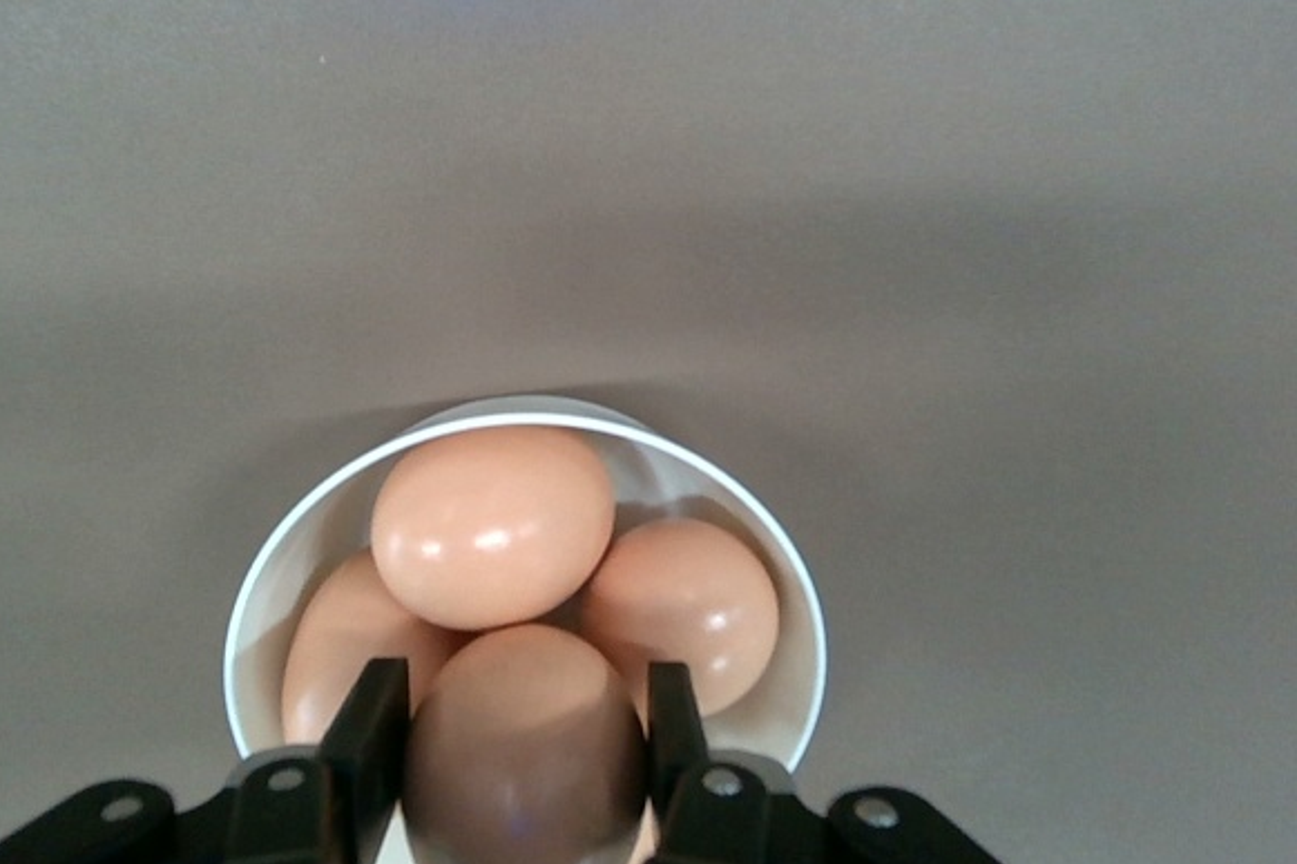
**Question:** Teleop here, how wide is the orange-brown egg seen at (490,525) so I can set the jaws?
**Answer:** about 45 mm

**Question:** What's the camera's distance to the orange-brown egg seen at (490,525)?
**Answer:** about 154 mm

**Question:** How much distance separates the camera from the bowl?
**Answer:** about 189 mm

